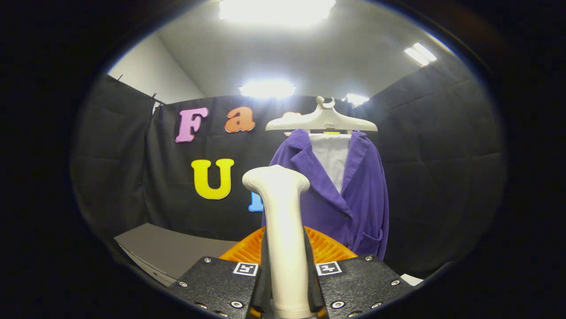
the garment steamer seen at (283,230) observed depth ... 10.9 centimeters.
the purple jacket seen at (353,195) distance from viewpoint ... 37.8 centimeters.
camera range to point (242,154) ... 98.8 centimeters.
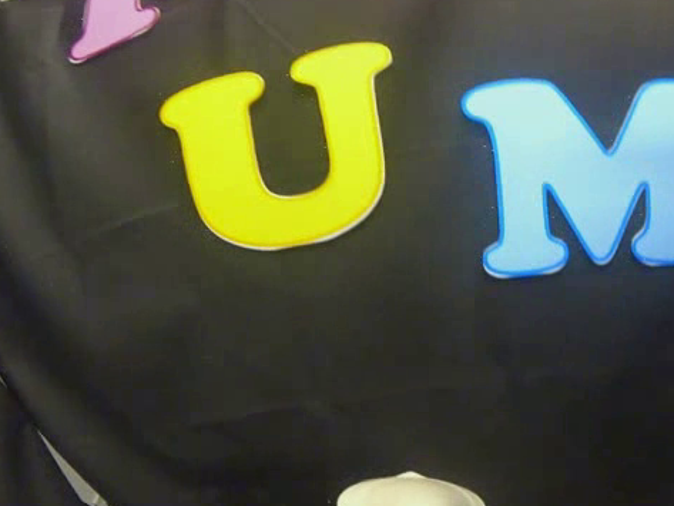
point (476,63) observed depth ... 58.9 centimeters.
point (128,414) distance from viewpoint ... 71.3 centimeters.
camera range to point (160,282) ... 69.2 centimeters.
